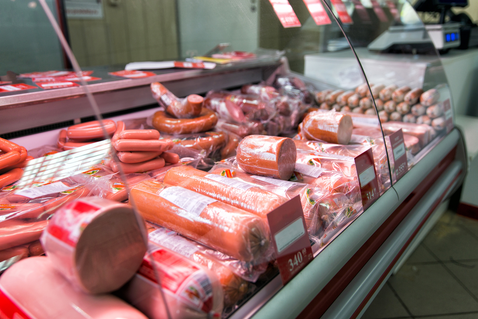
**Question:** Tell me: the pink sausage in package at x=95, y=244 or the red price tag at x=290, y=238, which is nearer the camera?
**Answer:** The pink sausage in package

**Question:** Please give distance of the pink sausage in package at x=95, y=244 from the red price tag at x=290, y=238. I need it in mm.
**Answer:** 282 millimeters

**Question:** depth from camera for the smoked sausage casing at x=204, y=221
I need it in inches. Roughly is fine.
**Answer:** 24 inches

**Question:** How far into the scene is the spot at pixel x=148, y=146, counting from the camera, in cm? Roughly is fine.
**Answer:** 87 centimeters

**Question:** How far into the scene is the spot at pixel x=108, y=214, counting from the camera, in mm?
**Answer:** 485 millimeters

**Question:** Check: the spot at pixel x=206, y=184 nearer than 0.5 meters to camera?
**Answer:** Nope

